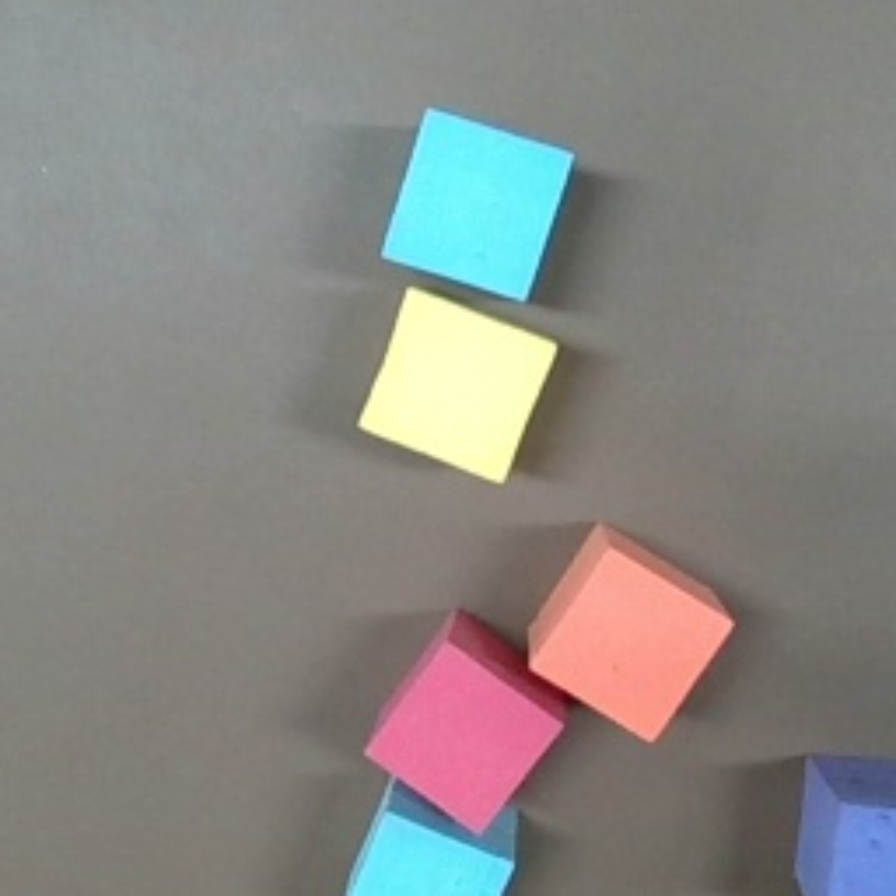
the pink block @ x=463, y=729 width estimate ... 6.5 cm
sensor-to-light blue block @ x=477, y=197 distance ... 51.9 cm
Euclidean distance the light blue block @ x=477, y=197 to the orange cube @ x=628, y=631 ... 18.0 cm
